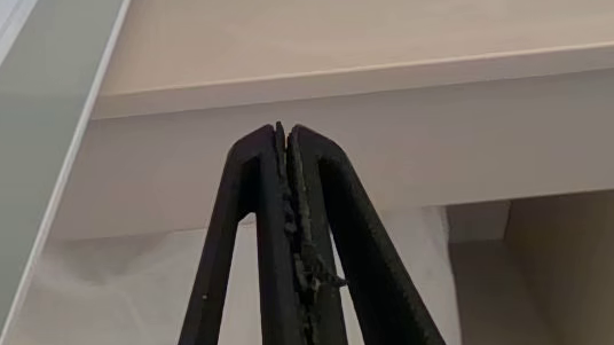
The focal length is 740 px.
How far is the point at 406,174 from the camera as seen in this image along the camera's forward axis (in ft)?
1.364

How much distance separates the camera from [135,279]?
0.577 m

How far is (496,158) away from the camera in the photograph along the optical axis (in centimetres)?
41.9

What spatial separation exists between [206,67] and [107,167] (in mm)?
74

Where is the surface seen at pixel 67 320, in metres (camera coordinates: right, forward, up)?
(-0.196, 0.587, -0.121)

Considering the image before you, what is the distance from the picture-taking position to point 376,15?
403 mm

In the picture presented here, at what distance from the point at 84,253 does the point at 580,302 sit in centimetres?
50.2

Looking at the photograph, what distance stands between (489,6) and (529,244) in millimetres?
522

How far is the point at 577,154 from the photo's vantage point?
42.8 cm

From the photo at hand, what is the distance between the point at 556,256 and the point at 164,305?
1.446 feet

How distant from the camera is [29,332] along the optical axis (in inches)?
23.06

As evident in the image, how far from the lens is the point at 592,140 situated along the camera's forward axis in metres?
0.423

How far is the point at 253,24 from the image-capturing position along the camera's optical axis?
0.399 m

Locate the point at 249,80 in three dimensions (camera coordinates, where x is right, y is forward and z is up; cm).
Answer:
(-2.8, 35.6, 4.4)

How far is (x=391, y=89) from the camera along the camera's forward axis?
1.214 ft

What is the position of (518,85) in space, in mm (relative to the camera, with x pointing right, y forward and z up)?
(104, 386, 43)

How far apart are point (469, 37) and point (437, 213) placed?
28.2 centimetres

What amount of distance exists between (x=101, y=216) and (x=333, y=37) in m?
0.158
